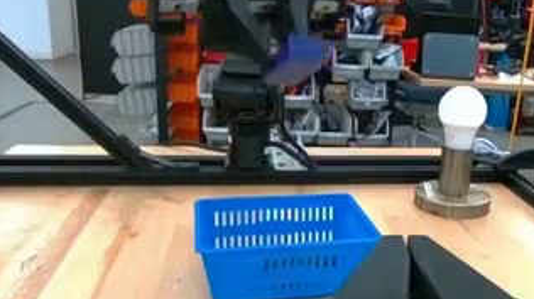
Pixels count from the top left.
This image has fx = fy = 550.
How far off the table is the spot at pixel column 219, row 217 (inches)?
1.5 in
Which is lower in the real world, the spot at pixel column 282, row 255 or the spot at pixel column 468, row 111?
The spot at pixel column 282, row 255
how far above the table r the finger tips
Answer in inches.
8.3 in
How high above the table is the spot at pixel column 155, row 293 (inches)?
0.0 in
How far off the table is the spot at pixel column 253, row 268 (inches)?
1.5 in
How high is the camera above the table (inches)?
10.4 in
